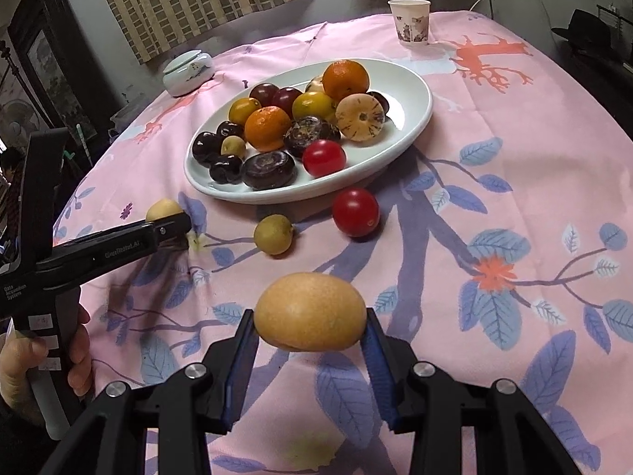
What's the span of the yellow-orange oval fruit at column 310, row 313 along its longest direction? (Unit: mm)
42 millimetres
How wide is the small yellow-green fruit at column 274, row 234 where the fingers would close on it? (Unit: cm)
2.8 centimetres
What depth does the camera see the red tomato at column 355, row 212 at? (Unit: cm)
17.0 centimetres
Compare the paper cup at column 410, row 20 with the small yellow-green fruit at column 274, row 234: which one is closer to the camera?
The small yellow-green fruit
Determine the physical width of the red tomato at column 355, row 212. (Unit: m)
0.030 metres
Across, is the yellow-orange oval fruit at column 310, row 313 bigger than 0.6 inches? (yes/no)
Yes
